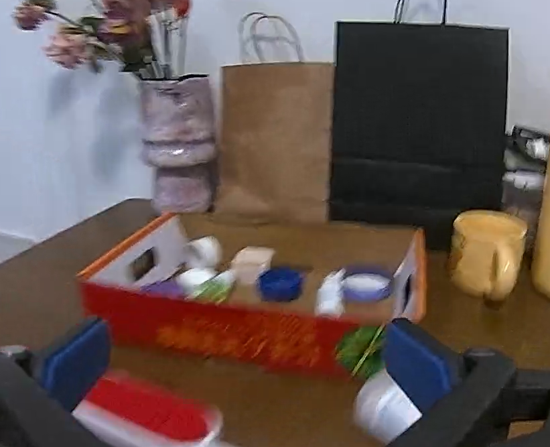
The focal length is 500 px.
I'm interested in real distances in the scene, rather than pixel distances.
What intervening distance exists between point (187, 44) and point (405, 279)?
1.939ft

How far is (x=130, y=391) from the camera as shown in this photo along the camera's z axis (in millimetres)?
373

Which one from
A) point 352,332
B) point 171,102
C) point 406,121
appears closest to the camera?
point 352,332

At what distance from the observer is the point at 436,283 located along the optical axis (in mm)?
615

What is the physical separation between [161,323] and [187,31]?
1.982ft

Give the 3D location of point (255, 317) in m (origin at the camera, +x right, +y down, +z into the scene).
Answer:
(-0.017, 0.082, 0.428)

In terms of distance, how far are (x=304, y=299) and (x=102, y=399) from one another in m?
0.284

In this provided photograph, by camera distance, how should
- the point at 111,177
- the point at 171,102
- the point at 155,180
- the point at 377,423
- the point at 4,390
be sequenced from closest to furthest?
the point at 4,390 → the point at 377,423 → the point at 171,102 → the point at 155,180 → the point at 111,177

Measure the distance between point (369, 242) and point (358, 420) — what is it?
288mm

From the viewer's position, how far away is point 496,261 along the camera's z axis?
0.540 m

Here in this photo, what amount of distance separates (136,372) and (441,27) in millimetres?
573

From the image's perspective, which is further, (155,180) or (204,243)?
(155,180)

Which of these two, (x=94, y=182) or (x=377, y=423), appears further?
(x=94, y=182)

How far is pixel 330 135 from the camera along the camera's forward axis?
2.494 feet

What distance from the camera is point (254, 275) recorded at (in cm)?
60.4

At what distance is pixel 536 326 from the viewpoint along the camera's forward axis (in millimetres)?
502

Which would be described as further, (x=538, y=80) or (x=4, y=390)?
(x=538, y=80)

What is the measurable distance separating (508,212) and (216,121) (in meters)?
0.518

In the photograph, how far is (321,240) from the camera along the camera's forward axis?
0.636 m

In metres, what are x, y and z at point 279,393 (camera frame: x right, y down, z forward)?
(0.005, 0.148, 0.420)

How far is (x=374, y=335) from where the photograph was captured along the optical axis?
15.96 inches

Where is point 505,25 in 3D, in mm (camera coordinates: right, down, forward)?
(365, -305, 677)

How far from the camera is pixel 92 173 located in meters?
1.040
